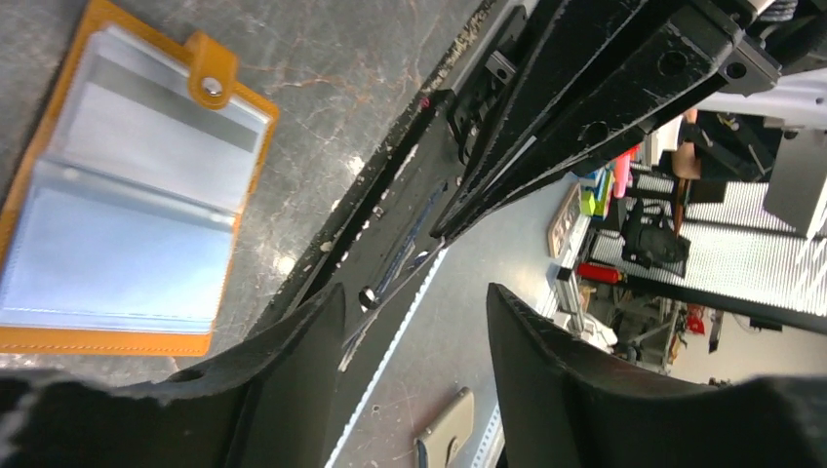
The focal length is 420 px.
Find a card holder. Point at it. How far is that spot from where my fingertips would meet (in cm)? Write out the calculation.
Where the fingertips would meet: at (414, 288), depth ≈ 14.9 cm
Card holder: at (128, 194), depth ≈ 20.2 cm
Forward = object depth - fingertip depth = 20.2 - 14.9 = 5.3 cm
Right of the fingertips ≈ -13.9 cm
Down from the fingertips ≈ -3.8 cm
Total distance = √(forward² + right² + down²) = √(5.3² + (-13.9)² + (-3.8)²) = 15.4 cm
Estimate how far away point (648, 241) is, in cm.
366.4
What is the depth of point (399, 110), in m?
0.37
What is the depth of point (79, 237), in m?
0.19
